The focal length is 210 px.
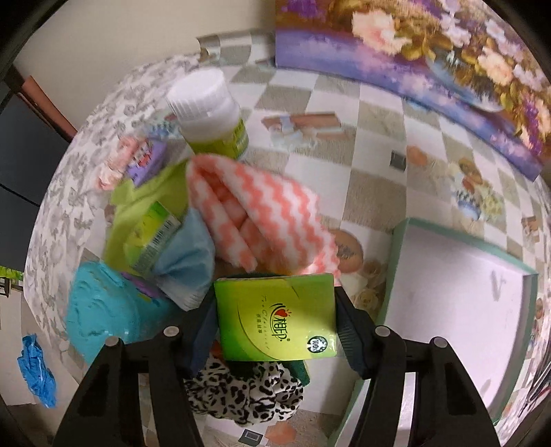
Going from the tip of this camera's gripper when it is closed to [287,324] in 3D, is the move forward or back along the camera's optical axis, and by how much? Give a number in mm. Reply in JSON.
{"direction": "back", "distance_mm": 32}

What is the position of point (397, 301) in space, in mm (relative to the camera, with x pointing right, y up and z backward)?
(113, -59, -163)

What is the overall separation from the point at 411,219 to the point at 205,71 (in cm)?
21.4

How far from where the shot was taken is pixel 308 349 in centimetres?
9.7

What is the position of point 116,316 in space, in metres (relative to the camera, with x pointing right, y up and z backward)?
(-0.100, -0.051, -0.099)

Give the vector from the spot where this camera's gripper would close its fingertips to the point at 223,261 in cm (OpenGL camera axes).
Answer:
(-3.8, 1.6, -2.3)

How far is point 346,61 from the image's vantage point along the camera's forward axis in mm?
222

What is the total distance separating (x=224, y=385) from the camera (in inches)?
3.97

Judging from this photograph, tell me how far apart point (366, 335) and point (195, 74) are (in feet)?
0.693

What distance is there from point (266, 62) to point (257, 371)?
42.4cm

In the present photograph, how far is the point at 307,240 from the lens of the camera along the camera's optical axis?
16.1 centimetres

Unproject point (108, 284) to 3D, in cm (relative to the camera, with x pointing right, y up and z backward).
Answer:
(-11.2, -3.3, -10.8)

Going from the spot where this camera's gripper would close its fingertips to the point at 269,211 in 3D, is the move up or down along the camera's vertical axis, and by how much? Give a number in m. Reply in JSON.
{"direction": "up", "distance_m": 0.052}

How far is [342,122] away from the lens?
0.731 ft

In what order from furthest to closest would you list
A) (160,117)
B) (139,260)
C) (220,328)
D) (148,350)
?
(160,117), (139,260), (220,328), (148,350)

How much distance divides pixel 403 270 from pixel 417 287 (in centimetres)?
2.4

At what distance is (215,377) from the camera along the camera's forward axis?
4.00 inches

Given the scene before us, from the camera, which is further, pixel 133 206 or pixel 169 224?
pixel 133 206

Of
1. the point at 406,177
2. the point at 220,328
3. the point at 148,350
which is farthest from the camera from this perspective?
the point at 406,177

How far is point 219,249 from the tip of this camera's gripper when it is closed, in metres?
0.052

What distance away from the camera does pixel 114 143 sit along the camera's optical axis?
26.3 centimetres

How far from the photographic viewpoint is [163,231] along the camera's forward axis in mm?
171

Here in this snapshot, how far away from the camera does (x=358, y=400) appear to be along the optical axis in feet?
0.462

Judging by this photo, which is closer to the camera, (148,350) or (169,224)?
(148,350)

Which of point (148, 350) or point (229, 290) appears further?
point (229, 290)

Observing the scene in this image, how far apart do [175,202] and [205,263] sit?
0.359 feet

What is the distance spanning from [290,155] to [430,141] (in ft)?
0.652
